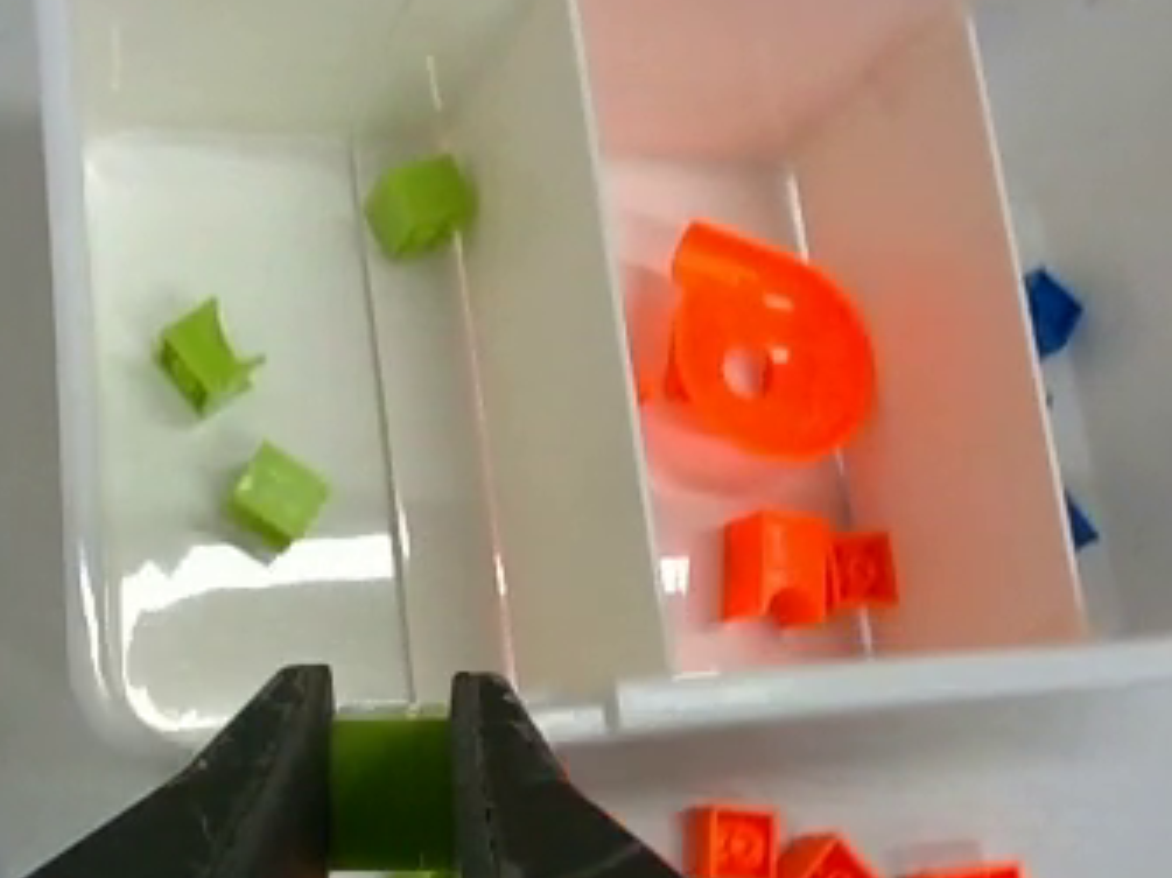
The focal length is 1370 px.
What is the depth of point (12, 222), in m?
0.266
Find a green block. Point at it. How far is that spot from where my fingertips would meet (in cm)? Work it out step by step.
Where the fingertips would meet: at (412, 701), depth ≈ 14.9 cm
Green block: at (425, 201), depth ≈ 27.5 cm
Forward = object depth - fingertip depth = 27.5 - 14.9 = 12.6 cm
Right of the fingertips ≈ -0.3 cm
Down from the fingertips ≈ -8.7 cm
Straight-line distance = sqrt(forward^2 + right^2 + down^2) = sqrt(12.6^2 + (-0.3)^2 + (-8.7)^2) = 15.3 cm
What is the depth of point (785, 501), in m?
0.303
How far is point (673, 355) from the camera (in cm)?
28.5
